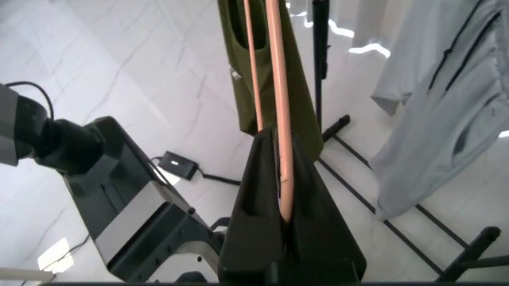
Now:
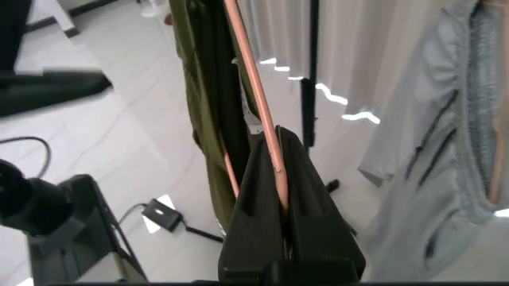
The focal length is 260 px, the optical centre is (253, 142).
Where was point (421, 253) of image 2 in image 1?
[449, 151]
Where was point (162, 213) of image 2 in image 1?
[178, 163]
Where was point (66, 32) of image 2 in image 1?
out of view
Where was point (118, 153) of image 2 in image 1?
[123, 112]
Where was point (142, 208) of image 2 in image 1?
[157, 161]
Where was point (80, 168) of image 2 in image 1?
hidden
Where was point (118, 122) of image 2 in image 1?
[117, 81]
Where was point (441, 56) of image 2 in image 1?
out of view
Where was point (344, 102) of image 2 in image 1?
[351, 35]
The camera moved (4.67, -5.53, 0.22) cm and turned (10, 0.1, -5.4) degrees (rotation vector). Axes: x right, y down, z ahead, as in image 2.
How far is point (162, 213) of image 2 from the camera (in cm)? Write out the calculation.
In image 1: (178, 163)
Lens distortion: small
Corrected for the turn = (178, 163) rotated by (-10, -0.1, 5.4) degrees = (172, 202)
Parallax in y = 202 - 213 = -11 px
Pixels from centre = 202 - 142 = 60 px
Depth = (focal length × move down - pixels from centre × move ahead) / parallax = (260 × (-5.53) - 60 × 0.22) / (-11) = (-1437.8 - 13.2) / (-11) = -1451 / (-11) = 131.9 cm
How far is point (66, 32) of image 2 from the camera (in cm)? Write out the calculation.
In image 1: out of view, so can't triangulate
Estimated depth ≈ 318.5 cm
